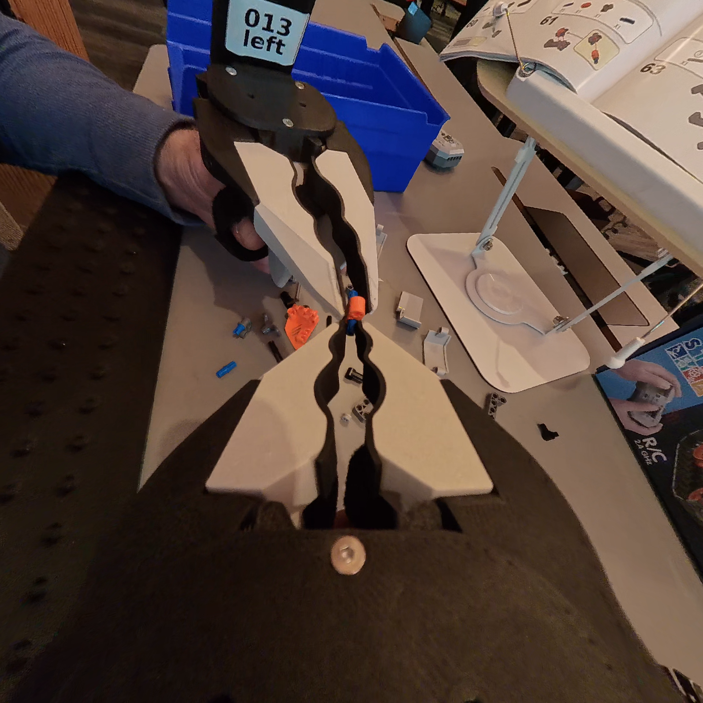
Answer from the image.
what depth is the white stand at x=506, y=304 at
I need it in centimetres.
34 centimetres
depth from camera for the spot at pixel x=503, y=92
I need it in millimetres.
249 millimetres
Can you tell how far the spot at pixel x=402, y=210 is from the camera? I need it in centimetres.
41 centimetres
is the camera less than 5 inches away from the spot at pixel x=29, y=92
no
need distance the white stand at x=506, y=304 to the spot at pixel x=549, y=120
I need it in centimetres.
17 centimetres
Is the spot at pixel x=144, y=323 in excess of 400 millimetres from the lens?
no
